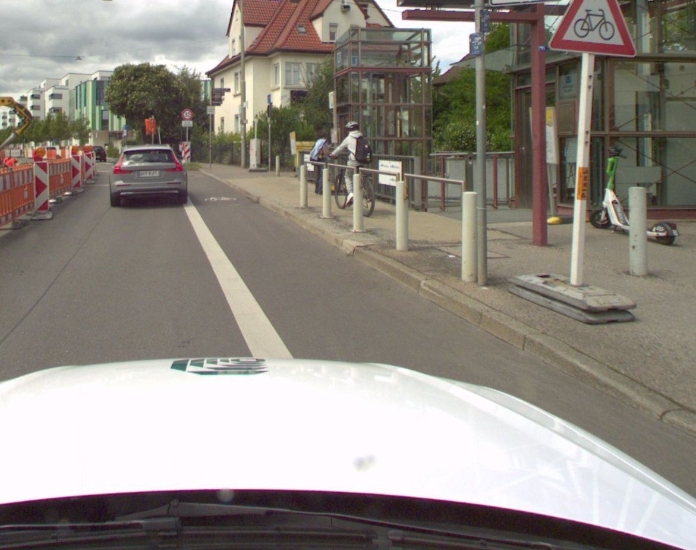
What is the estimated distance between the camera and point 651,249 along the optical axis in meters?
7.82

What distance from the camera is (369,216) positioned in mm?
10132

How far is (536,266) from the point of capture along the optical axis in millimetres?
6728

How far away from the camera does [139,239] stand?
8.50 metres

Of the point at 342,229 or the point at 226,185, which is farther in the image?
the point at 226,185

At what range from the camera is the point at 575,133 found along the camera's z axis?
9.85 metres

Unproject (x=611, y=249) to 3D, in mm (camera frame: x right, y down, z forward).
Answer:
(2982, -375, 7803)

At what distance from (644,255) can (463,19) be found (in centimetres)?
321

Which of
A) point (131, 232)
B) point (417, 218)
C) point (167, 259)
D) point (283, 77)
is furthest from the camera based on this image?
point (283, 77)

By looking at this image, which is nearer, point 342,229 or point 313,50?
point 342,229

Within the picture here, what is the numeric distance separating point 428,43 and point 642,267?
1550cm

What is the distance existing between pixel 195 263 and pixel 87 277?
129cm

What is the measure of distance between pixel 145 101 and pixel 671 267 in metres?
35.4

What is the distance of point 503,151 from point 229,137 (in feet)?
93.2

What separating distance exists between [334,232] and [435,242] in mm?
1367

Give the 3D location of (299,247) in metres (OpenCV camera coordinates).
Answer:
(-0.68, -0.35, 8.00)

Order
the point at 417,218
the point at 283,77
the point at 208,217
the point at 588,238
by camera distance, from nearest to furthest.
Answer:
the point at 588,238
the point at 417,218
the point at 208,217
the point at 283,77

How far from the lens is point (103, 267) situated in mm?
6632

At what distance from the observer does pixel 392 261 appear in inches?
263

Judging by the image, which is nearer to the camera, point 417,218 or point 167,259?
point 167,259

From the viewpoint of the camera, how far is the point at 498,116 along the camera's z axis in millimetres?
35709

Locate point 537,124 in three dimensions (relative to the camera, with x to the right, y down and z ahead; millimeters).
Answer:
(2821, -2298, 9476)

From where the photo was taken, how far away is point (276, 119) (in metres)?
28.0
